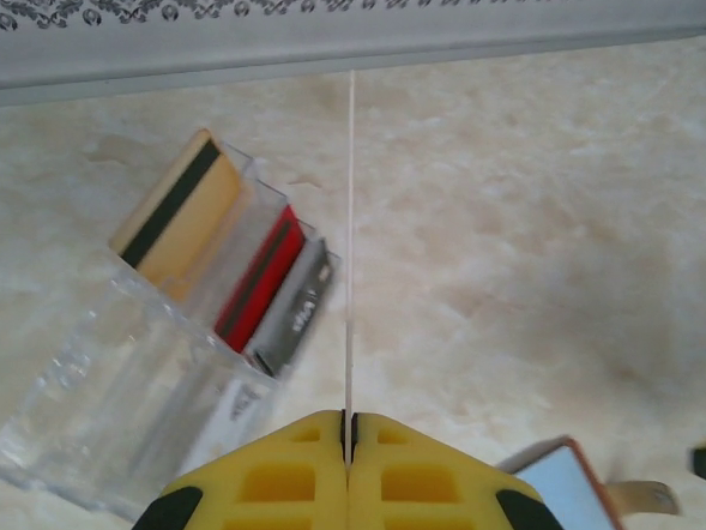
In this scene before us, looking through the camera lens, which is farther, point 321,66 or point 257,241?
point 321,66

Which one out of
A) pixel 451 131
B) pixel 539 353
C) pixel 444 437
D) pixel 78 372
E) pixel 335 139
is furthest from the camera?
pixel 451 131

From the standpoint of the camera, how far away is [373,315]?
36.3 centimetres

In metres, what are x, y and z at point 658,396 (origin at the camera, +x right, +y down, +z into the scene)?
(0.251, 0.108, 0.386)

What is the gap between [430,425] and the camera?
13.32 inches

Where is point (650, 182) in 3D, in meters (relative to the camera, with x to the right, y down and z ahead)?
(0.303, -0.084, 0.481)

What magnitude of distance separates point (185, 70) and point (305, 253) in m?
0.23

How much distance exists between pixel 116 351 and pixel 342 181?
0.22 meters

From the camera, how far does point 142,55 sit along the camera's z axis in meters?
0.41

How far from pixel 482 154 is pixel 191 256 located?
0.30 m

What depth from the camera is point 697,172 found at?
1.648 feet

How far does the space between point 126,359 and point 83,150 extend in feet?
0.57

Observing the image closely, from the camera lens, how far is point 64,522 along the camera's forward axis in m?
0.27

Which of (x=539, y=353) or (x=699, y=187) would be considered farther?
(x=699, y=187)

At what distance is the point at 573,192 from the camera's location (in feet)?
1.49

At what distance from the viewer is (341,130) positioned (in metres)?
0.43

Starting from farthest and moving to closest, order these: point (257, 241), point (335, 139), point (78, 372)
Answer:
point (335, 139), point (78, 372), point (257, 241)

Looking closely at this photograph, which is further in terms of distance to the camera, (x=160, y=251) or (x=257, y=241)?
(x=257, y=241)

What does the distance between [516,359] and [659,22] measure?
50.4cm

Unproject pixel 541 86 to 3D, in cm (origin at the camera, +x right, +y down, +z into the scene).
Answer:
(20.2, -19.1, 50.5)

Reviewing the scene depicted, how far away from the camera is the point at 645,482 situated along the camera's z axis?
325 mm

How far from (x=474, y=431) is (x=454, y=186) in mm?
209

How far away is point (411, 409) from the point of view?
340 millimetres
